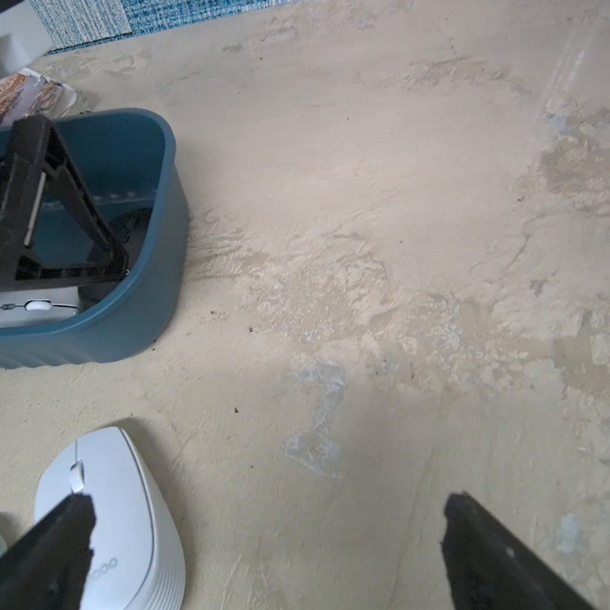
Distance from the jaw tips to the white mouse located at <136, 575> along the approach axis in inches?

1.4 inches.

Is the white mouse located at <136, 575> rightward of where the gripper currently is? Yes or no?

No.

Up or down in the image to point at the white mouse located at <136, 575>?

Down.

